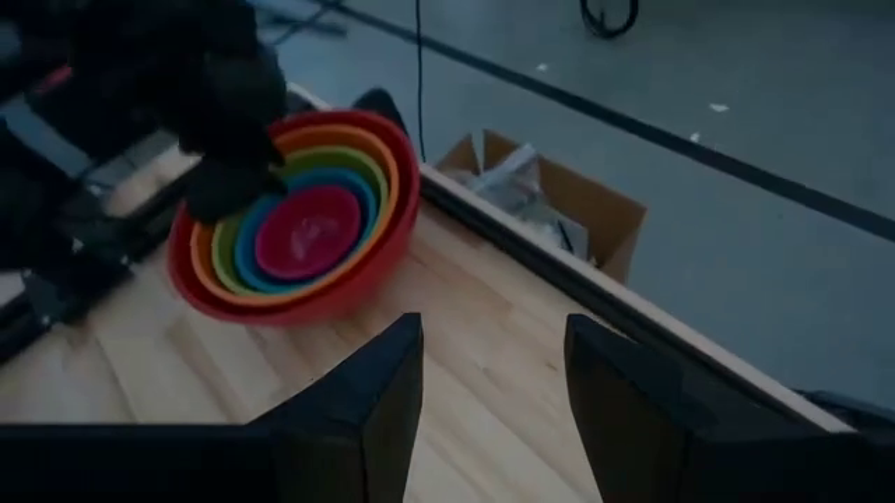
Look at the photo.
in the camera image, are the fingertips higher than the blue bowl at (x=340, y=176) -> no
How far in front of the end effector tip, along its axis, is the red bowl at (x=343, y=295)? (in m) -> 0.254 meters
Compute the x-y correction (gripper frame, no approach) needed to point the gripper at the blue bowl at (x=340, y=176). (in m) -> left: 0.133 meters; down: 0.041 meters
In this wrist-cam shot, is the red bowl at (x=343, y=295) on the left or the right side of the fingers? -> left
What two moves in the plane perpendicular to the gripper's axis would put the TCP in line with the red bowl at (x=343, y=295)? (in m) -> left: 0.103 meters; down: 0.114 meters
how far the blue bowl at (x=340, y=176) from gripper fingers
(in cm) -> 42.5 centimeters
